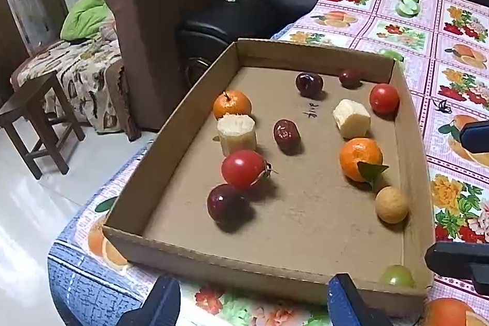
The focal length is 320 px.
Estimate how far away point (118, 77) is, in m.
1.37
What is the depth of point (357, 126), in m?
0.27
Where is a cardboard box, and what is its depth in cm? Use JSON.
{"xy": [313, 228], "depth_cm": 22.2}
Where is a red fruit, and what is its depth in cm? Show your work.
Pixel: (244, 167)
Edge pixels: (226, 182), (260, 155)
Apparent span = sqrt((260 - 226)**2 + (182 - 155)**2) = 43 px
Actual span ~ 3.1 cm
Distance from the camera = focal length * actual span / apparent span = 320 * 3.1 / 43 = 23.1 cm
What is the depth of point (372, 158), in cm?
22.6
